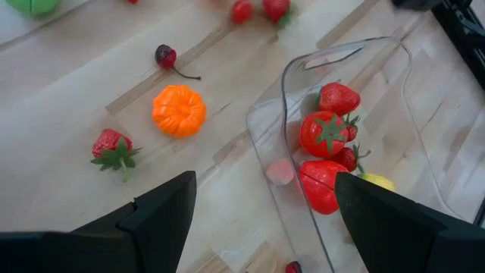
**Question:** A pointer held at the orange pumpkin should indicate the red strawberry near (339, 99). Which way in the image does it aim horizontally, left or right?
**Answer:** right

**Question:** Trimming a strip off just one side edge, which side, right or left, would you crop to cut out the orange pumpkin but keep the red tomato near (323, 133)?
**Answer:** left

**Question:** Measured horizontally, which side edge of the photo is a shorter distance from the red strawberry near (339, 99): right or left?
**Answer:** right

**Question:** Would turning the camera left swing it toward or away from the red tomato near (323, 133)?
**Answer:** away from

